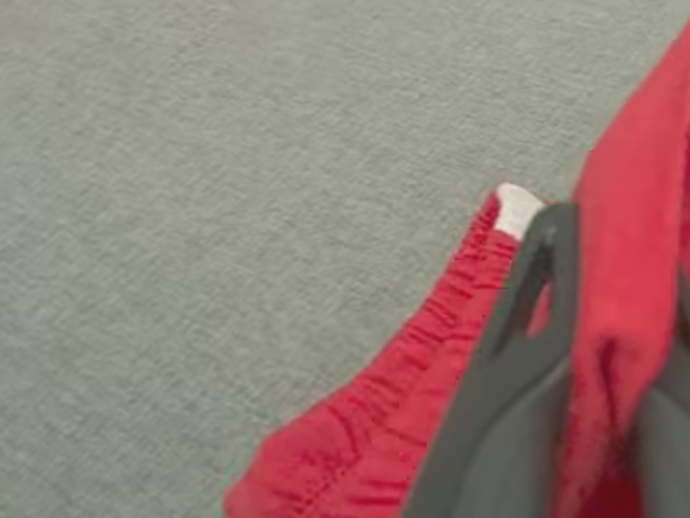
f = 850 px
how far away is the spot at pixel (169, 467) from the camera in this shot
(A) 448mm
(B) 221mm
(B) 221mm
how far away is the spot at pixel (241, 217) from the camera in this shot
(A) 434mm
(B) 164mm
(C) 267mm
(C) 267mm
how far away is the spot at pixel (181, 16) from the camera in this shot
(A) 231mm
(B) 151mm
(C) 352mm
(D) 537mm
(C) 352mm
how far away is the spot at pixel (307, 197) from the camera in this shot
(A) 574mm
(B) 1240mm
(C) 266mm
(C) 266mm
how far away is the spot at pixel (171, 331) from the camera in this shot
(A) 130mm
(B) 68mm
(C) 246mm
(C) 246mm
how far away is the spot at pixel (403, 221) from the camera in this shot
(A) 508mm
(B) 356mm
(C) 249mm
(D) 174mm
(C) 249mm
